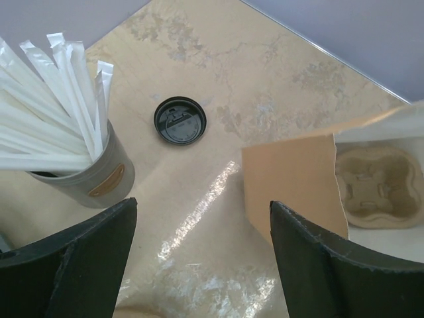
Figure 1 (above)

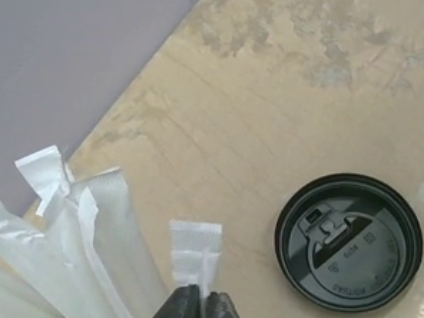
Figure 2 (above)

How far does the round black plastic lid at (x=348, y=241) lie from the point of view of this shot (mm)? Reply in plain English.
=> The round black plastic lid at (x=348, y=241) sits about 361 millimetres away.
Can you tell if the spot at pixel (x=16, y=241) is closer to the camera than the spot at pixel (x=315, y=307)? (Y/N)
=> Y
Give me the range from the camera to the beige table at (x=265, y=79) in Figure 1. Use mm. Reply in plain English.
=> I'd estimate 536 millimetres.
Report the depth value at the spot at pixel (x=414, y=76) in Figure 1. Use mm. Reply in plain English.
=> Around 555 millimetres.
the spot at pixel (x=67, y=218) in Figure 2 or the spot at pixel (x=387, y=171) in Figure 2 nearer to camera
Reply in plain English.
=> Looks like the spot at pixel (x=67, y=218) in Figure 2.
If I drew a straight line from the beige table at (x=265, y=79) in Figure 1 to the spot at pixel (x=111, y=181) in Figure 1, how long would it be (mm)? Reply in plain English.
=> My estimate is 369 millimetres.
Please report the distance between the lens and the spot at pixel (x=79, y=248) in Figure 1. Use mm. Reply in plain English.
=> Roughly 83 millimetres from the viewpoint.
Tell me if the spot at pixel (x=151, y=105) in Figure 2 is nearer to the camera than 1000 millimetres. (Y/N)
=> Y
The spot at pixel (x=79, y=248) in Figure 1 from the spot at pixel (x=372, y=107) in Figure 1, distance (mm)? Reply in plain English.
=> I'd say 611 millimetres.
